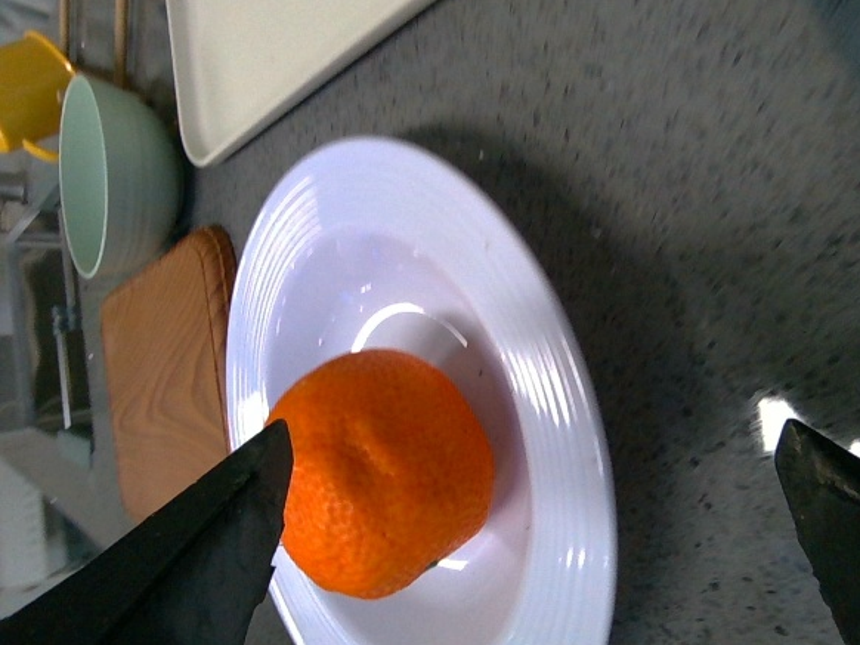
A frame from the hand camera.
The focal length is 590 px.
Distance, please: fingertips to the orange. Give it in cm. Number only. 7.5
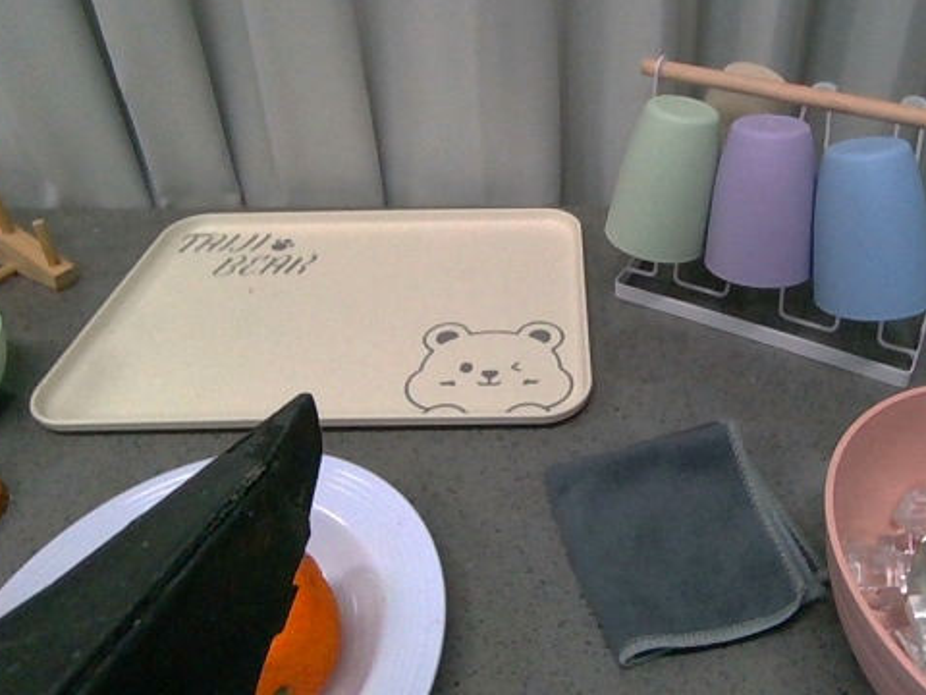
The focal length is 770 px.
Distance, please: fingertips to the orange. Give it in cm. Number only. 30.1
